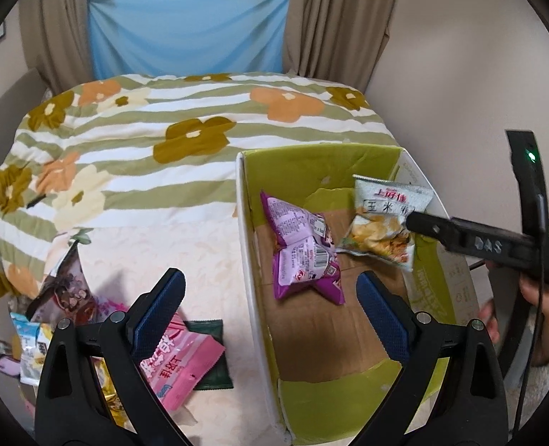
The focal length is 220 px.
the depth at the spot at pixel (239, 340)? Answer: 26.6 centimetres
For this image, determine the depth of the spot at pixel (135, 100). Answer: 74.4 centimetres
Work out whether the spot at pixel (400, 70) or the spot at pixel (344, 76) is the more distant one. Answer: the spot at pixel (344, 76)
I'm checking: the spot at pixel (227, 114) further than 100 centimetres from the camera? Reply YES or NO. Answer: NO
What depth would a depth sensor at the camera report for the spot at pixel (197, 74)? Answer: 104.9 centimetres
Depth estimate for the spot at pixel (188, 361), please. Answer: 18.9 centimetres
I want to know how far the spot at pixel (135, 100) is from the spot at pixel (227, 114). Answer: 47.8 centimetres
